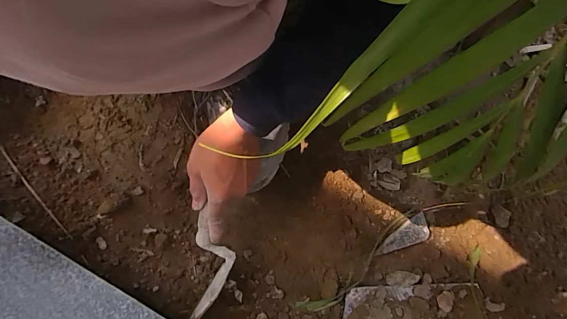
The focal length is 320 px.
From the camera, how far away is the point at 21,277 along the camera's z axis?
39.8 cm

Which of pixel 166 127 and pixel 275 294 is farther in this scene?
pixel 166 127

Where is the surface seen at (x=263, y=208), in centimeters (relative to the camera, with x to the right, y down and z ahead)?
(-3.1, 7.8, 52.9)

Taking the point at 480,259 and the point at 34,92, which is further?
the point at 34,92

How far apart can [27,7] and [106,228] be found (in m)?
0.506

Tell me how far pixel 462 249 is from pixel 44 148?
26.83 inches

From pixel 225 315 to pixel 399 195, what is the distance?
12.30 inches

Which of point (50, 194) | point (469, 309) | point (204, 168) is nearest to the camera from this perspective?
point (204, 168)

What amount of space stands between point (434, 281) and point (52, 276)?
505 millimetres

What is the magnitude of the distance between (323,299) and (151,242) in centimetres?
27.7

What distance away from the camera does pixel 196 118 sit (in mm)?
527

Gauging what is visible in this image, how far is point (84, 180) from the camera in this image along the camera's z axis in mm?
534

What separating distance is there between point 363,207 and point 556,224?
318mm

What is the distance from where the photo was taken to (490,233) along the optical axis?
19.23 inches

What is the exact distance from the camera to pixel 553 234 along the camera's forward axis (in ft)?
1.620

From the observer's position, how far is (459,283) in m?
0.472

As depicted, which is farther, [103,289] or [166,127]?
[166,127]

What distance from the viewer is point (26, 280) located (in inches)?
15.62

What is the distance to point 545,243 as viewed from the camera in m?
0.487

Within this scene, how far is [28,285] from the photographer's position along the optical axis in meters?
0.396

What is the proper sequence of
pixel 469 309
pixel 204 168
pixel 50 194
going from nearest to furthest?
pixel 204 168
pixel 469 309
pixel 50 194

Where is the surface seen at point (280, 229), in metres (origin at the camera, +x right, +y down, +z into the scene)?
(-0.003, 0.110, 0.519)

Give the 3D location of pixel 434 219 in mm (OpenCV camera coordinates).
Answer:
(240, 95, 497)
